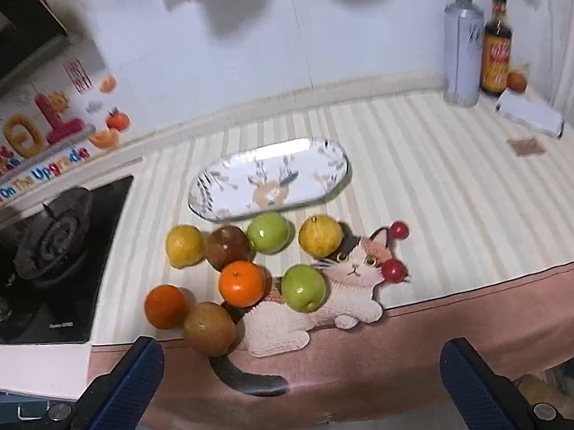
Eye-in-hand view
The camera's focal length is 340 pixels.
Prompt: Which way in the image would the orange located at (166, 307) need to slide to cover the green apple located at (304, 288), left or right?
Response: Right

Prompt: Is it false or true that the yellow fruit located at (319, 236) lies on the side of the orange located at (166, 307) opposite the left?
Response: True

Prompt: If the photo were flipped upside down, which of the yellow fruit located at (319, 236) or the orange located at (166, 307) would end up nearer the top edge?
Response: The orange

